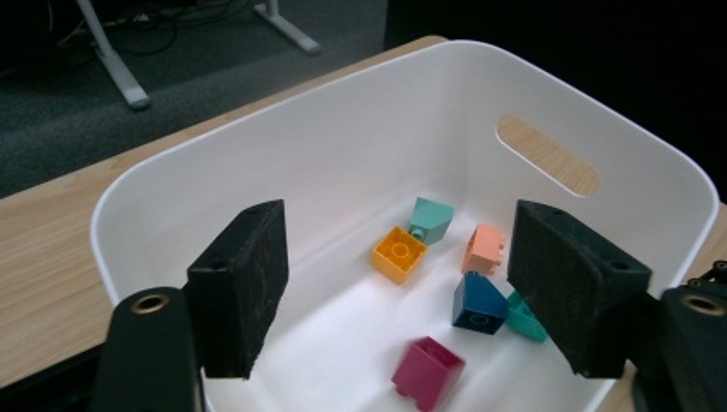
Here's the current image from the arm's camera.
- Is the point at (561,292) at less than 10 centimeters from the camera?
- Yes.
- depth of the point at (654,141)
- 20.5 centimeters.
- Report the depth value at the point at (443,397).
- 23.0 centimeters.
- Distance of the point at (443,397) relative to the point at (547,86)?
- 20.9 centimeters.
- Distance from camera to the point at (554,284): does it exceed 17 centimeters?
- No.
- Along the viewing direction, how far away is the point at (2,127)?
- 123.8 centimeters.
